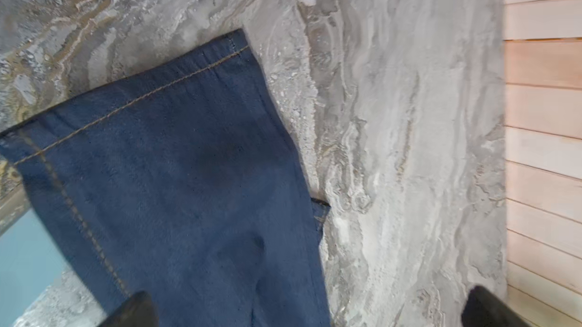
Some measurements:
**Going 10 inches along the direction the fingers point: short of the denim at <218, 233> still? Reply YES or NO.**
NO.

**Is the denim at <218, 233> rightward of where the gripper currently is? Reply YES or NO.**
NO.

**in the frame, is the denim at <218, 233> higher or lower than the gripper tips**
Higher.

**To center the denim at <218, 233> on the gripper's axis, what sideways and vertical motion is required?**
Left: 2.7 inches, down: 3.6 inches.

